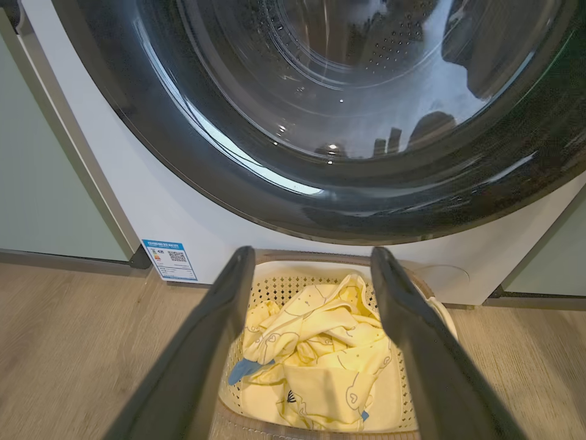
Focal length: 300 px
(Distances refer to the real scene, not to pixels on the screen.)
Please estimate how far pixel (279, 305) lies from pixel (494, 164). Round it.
Best guess: 35 cm.

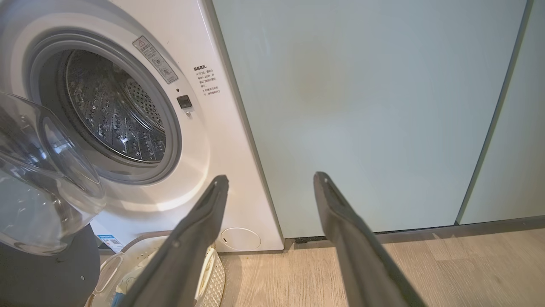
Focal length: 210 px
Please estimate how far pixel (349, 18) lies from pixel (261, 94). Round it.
Best guess: 16 cm.

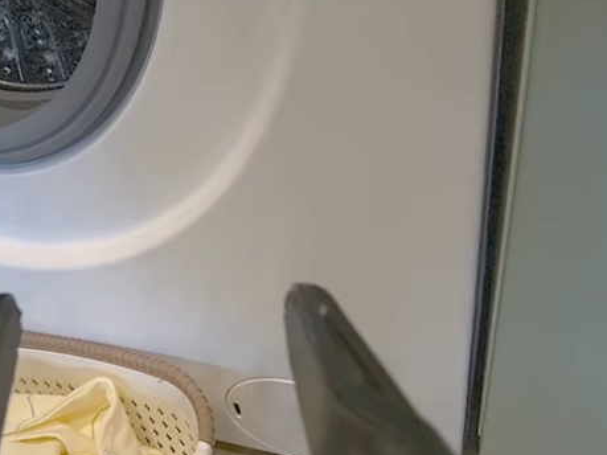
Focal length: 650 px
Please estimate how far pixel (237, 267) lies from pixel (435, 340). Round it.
Best guess: 11 cm.

